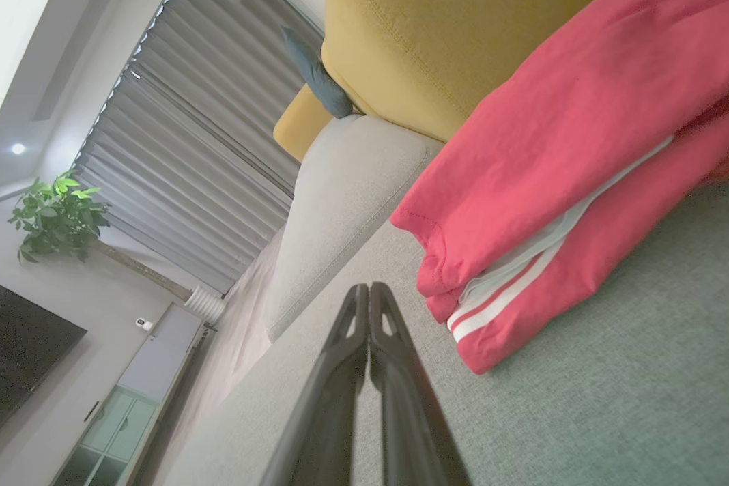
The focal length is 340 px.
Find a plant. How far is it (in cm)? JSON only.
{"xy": [57, 213], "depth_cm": 271.0}
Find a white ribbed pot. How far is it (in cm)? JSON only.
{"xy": [206, 304], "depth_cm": 343.2}
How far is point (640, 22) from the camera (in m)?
0.151
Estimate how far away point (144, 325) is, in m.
3.018
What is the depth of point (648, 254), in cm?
15.5
